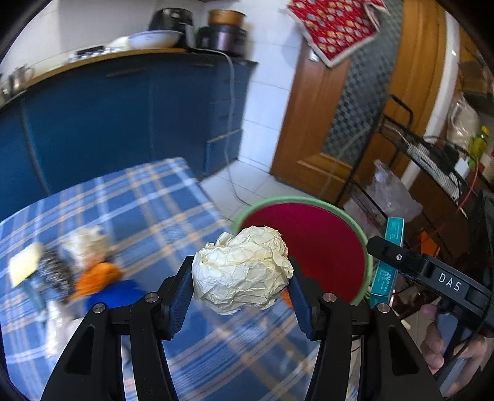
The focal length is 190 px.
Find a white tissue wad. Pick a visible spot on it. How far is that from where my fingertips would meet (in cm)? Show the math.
Where the fingertips would meet: at (242, 260), depth ~ 13.1 cm
White tissue wad: at (240, 270), depth ~ 9.2 cm
Ahead = object depth - fingertip depth = 9.2 - 13.1 = -3.9 cm
Right of the fingertips ~ -0.1 cm
Down from the fingertips ~ -0.5 cm
Straight-line distance = sqrt(ahead**2 + right**2 + down**2) = sqrt((-3.9)**2 + (-0.1)**2 + (-0.5)**2) = 3.9 cm
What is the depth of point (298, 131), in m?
1.066
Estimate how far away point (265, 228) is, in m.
0.111
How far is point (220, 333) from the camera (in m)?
0.158
